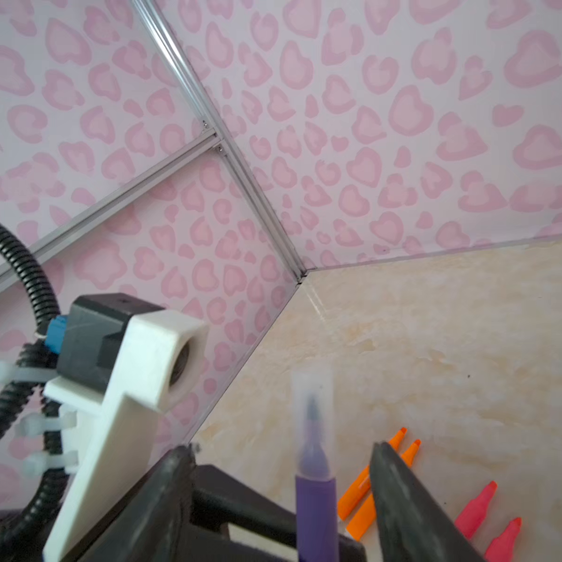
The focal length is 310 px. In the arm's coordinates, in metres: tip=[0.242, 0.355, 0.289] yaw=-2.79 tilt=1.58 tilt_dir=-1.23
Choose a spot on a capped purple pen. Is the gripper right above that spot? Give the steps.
Capped purple pen: pixel (315, 515)
Where the gripper would land: (323, 516)
Offset right in the image ≈ -0.004 m
Offset up in the image ≈ 0.003 m
Image right, in the arm's axes = (cos(yaw), sin(yaw)) = (cos(-2.79), sin(-2.79)) = (-0.939, -0.344)
Image up, in the arm's axes = (-sin(yaw), cos(yaw)) = (0.344, -0.939)
Move = offset right * image right + offset up * image up = -0.004 * (-0.939, -0.344) + 0.003 * (0.344, -0.939) = (0.005, -0.001) m
Target = tip + move = (0.242, 0.355) + (0.005, -0.001) = (0.247, 0.354) m
Length of the move = sqrt(0.005^2 + (-0.001)^2) = 0.005 m
Lined up (within 0.02 m)? 0.005 < 0.02, so yes
